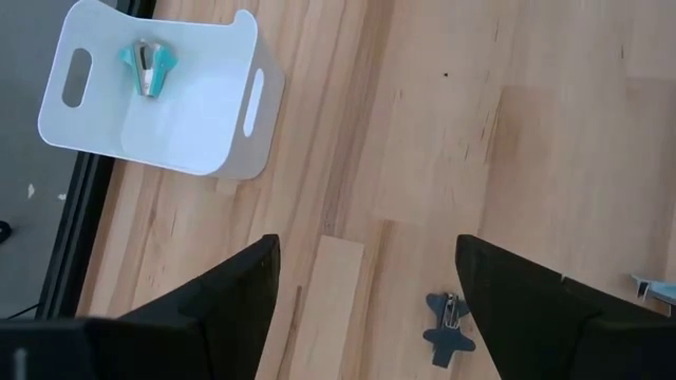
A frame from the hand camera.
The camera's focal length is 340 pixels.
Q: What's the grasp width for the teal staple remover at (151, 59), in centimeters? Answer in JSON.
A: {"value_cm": 4.7}
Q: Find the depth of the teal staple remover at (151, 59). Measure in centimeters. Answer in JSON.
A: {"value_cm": 35.8}
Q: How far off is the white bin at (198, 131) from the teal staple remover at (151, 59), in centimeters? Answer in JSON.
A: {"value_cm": 9.0}
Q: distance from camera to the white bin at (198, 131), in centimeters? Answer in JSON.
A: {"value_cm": 36.0}
